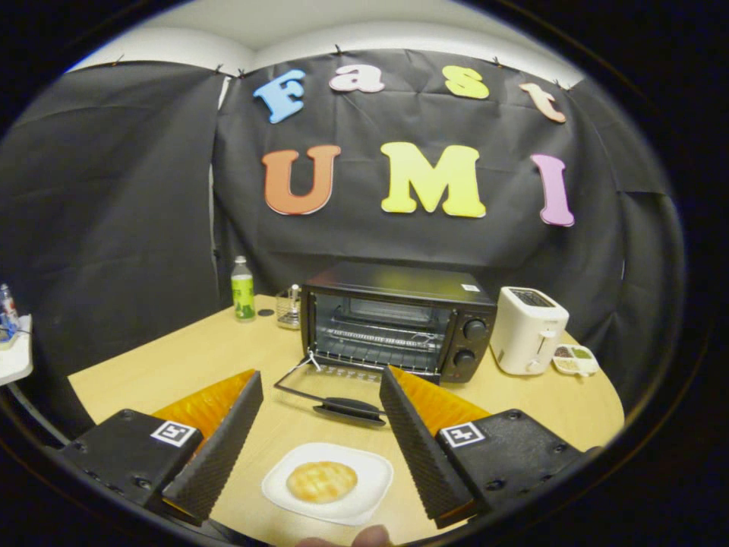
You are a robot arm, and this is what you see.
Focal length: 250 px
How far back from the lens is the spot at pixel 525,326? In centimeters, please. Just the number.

39.7

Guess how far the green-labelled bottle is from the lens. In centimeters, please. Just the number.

59.9

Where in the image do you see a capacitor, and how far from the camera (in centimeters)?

Capacitor not visible.

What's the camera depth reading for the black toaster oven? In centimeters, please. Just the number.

60.2

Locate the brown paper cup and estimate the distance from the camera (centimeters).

Brown paper cup not visible.

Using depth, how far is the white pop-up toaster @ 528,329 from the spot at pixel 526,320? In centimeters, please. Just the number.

2.2

